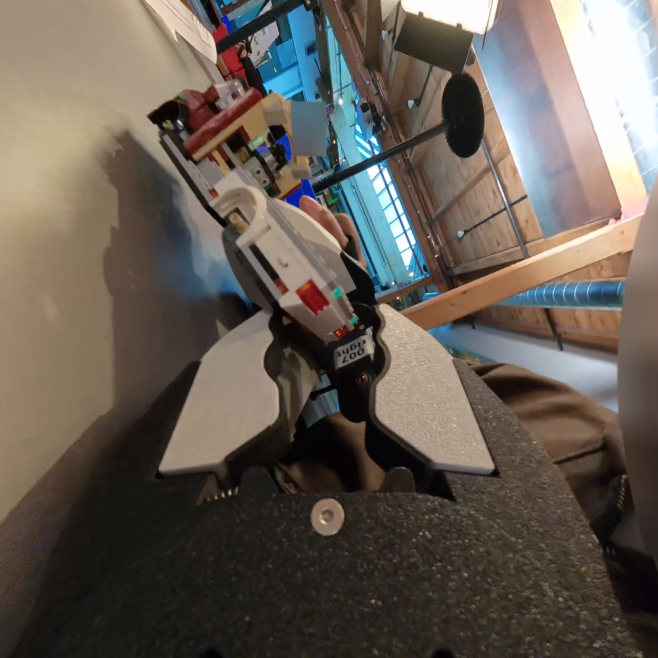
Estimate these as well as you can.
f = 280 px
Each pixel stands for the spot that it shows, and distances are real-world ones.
Q1. Distance between the spot at pixel (606, 308) and the spot at pixel (129, 425) please
A1. 2.90 m

Q2. dist the spot at pixel (599, 268) to the spot at pixel (615, 202)?
A2. 1.10 m

Q3. Which is the closer of the two, the spot at pixel (582, 388) or the spot at pixel (615, 202)?
A3. the spot at pixel (615, 202)

Q4. Check which of the spot at pixel (599, 268) and the spot at pixel (129, 425) is farther from the camera.
A4. the spot at pixel (599, 268)

